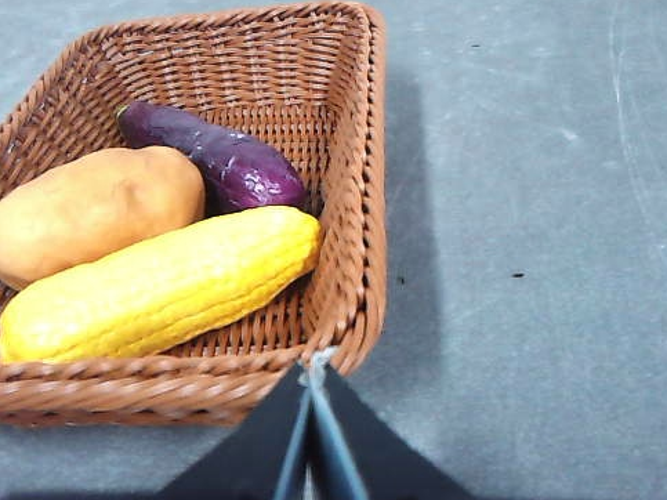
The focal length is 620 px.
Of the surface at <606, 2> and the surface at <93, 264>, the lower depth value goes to the surface at <93, 264>.
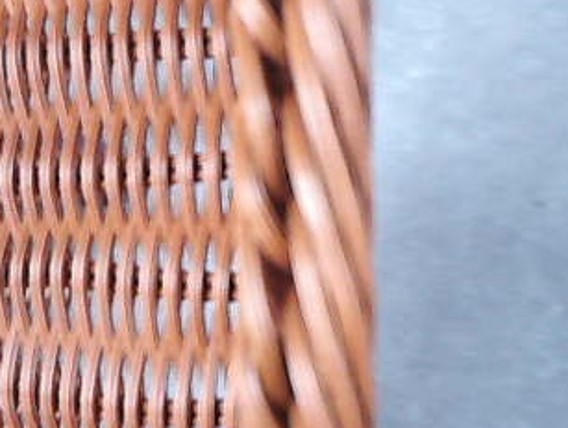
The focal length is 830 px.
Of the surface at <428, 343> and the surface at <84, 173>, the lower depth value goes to the surface at <84, 173>.
